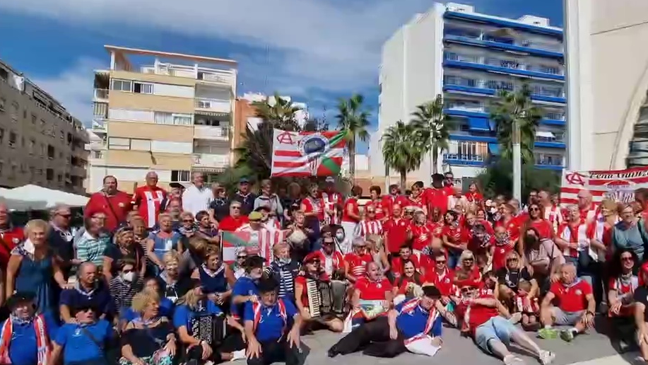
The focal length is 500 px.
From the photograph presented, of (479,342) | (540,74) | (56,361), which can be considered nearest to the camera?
(56,361)

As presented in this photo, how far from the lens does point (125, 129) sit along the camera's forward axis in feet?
170

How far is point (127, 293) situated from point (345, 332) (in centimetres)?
302

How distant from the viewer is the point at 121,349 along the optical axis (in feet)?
17.5

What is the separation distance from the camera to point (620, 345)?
242 inches

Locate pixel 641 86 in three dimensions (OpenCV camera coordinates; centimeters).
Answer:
(1124, -339, 1662)

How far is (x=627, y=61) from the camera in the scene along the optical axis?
1716cm

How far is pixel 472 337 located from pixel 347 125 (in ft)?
133

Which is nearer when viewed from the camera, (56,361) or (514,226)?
(56,361)

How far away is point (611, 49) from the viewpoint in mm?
17632

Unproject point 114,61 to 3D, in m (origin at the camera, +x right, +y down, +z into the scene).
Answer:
(-23.66, -13.80, 59.63)

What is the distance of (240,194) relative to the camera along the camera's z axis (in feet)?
31.1

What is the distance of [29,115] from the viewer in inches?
2304

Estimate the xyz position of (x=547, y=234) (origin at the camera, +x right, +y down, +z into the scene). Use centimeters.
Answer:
(353, 82, 759)

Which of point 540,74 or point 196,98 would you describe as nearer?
point 196,98

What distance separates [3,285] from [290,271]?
3236 millimetres

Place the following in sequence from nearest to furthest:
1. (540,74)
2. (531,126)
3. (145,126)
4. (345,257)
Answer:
(345,257)
(531,126)
(145,126)
(540,74)

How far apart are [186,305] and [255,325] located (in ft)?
2.80

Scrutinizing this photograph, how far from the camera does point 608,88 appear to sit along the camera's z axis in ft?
58.0

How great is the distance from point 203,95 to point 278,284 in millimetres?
52862

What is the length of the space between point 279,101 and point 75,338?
123 feet

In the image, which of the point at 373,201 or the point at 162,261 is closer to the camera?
the point at 162,261

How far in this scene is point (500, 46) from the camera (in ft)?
228
